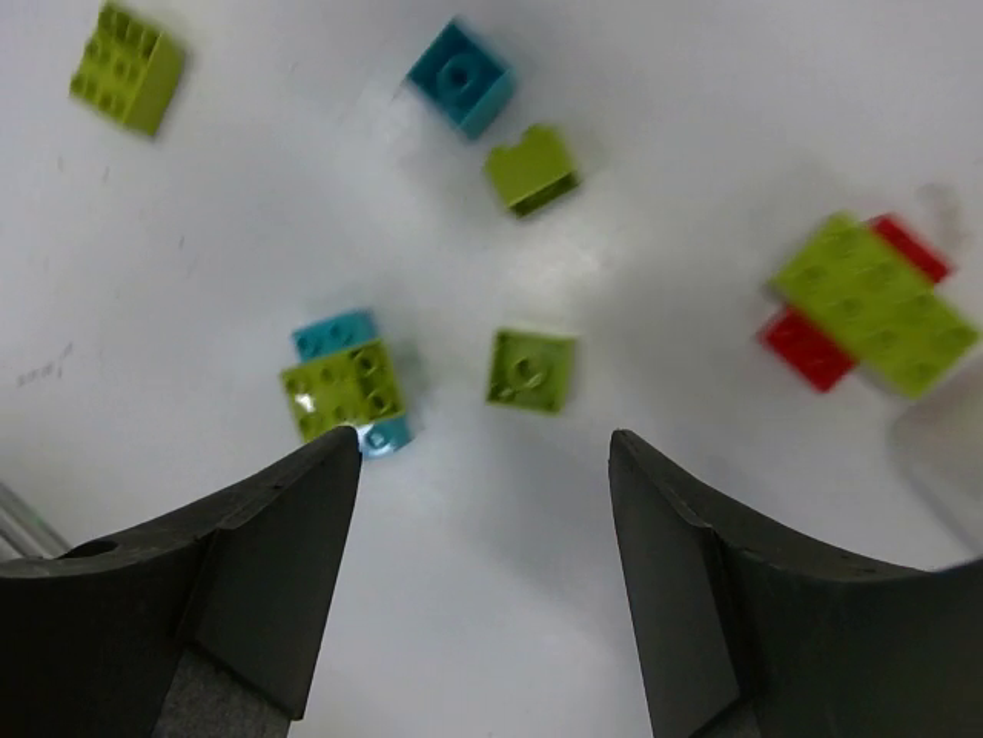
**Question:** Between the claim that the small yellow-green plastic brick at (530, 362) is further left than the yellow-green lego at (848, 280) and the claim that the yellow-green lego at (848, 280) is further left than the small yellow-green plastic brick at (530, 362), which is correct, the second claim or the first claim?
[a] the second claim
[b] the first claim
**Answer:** [b]

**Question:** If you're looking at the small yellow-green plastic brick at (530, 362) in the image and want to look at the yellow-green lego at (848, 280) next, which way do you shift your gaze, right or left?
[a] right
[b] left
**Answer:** [a]

